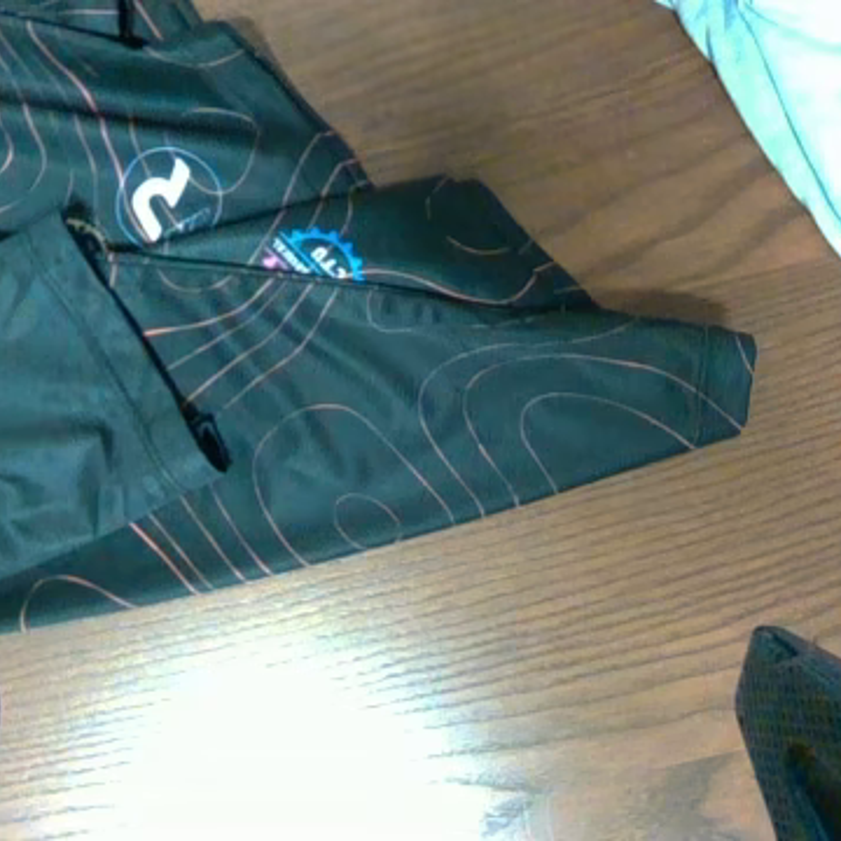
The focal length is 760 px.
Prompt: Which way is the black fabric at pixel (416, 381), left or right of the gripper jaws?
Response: The answer is right.

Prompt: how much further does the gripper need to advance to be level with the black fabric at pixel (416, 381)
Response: That'd be 8.4in.

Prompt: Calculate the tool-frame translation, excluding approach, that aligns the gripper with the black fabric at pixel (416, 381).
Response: Shift 0.8in to the right and 1.7in down.

